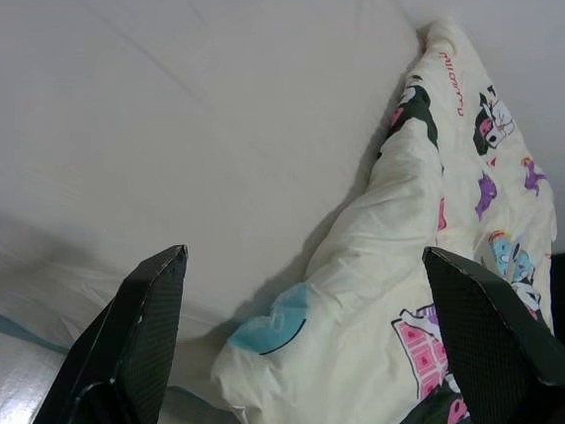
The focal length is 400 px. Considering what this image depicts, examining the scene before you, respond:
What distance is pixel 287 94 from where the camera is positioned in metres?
0.487

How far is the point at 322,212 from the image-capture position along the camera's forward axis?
18.13 inches

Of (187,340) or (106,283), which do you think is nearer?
(106,283)

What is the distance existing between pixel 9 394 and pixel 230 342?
50.3 centimetres

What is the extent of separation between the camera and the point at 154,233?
32.7 cm

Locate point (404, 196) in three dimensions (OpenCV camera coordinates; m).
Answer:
(0.145, -0.020, 0.458)

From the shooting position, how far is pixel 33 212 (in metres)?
0.282

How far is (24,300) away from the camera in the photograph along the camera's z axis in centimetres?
38.9

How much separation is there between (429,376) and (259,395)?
0.739 ft

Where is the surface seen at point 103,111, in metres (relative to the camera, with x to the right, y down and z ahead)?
(-0.155, -0.088, 0.329)

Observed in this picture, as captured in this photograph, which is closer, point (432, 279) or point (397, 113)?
point (432, 279)

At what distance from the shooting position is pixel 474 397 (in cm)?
8.5

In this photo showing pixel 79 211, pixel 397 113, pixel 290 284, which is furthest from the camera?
pixel 397 113

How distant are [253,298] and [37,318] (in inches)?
10.07

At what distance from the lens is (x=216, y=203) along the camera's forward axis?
1.223 feet

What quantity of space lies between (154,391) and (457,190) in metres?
0.674

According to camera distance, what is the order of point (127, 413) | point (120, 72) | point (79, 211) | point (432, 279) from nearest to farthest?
point (127, 413) < point (432, 279) < point (79, 211) < point (120, 72)

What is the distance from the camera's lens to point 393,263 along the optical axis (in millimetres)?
422

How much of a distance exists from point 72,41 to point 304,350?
333 mm

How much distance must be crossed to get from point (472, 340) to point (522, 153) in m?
1.110

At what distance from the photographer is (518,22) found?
852mm

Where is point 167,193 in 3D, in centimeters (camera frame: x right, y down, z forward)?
(-10.2, -1.8, 34.4)

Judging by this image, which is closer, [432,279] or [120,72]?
[432,279]
